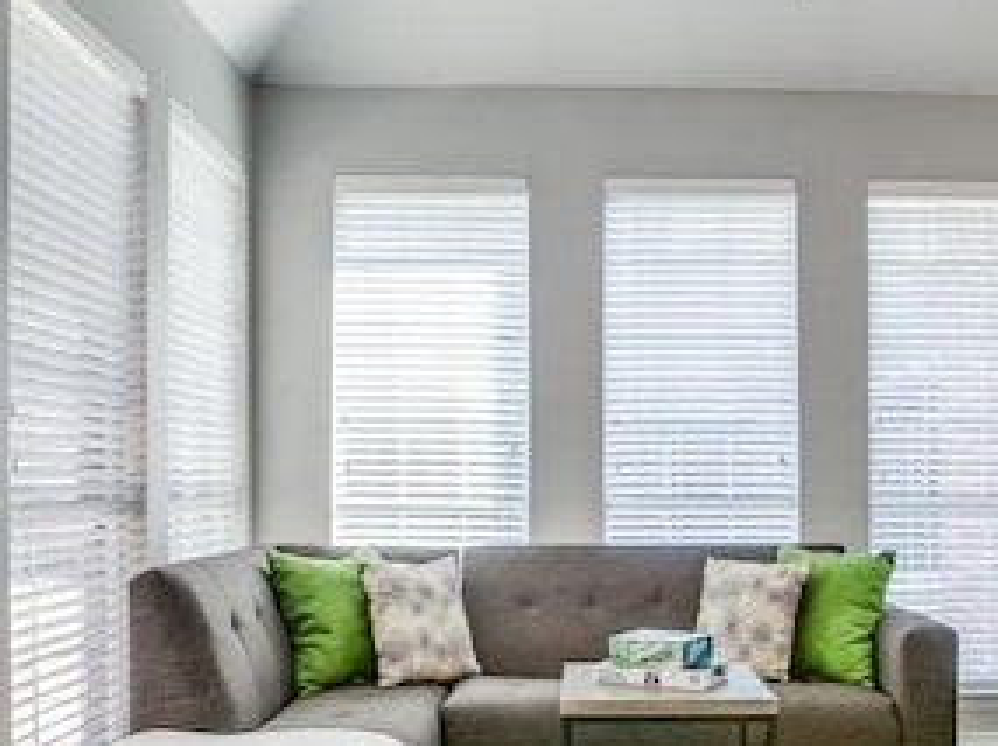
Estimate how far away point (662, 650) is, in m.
3.23
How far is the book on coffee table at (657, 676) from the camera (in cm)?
313.5
